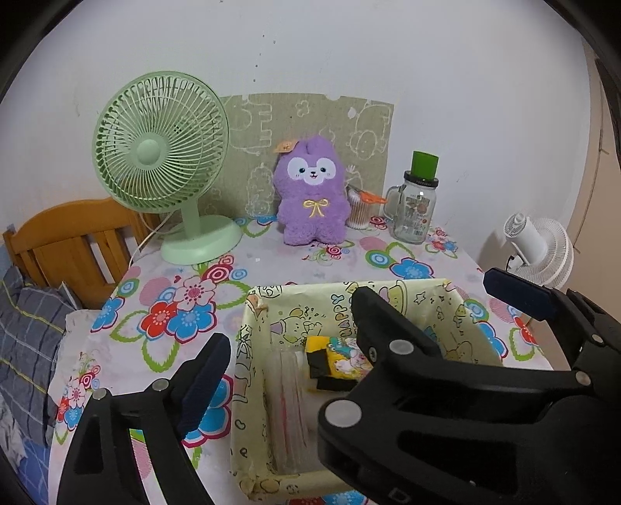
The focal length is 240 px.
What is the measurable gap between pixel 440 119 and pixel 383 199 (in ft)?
0.945

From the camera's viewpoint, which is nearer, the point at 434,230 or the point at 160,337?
the point at 160,337

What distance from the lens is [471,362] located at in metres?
0.162

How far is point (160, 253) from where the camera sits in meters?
0.410

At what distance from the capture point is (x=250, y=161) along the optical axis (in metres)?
0.469

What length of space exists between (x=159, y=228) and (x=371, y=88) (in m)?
0.590

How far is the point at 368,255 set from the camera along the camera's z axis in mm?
428

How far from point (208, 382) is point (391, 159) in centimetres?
56.5

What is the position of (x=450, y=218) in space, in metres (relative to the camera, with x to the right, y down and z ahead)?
(0.405, -0.157, 0.607)

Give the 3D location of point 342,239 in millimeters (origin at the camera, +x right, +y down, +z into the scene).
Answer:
(58, -61, 453)

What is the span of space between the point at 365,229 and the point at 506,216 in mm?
590

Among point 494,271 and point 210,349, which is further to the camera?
point 494,271

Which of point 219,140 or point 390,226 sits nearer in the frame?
point 219,140

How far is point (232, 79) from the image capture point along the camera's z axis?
1.141 feet

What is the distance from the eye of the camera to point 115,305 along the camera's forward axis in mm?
289

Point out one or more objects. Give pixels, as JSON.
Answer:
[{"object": "clear bag", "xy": [286, 393]}]

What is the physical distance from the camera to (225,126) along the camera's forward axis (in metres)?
0.264

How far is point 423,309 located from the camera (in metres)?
0.229
